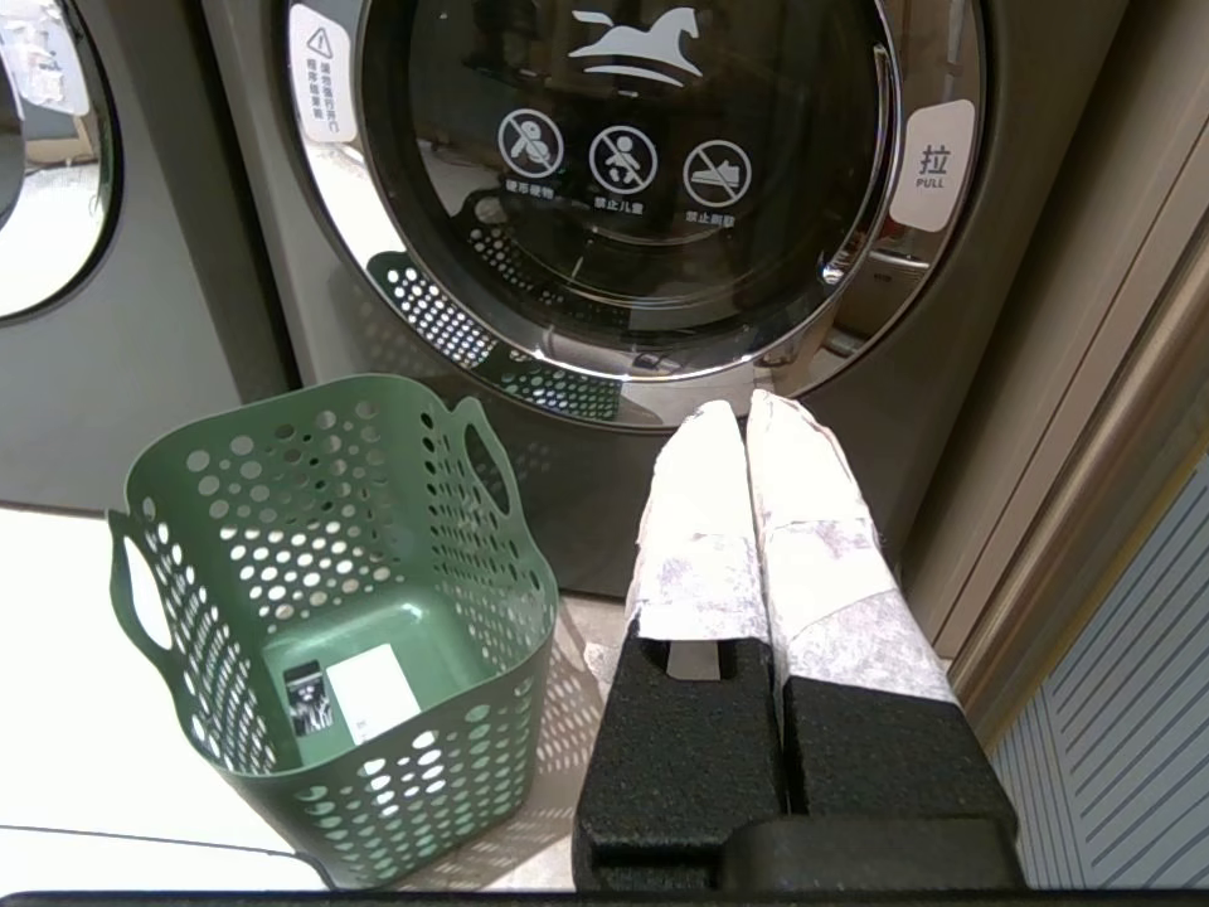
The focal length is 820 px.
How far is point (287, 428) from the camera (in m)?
0.82
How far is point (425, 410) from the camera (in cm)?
80.3
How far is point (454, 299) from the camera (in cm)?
73.0
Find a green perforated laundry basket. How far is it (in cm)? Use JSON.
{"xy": [339, 605], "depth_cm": 95.3}
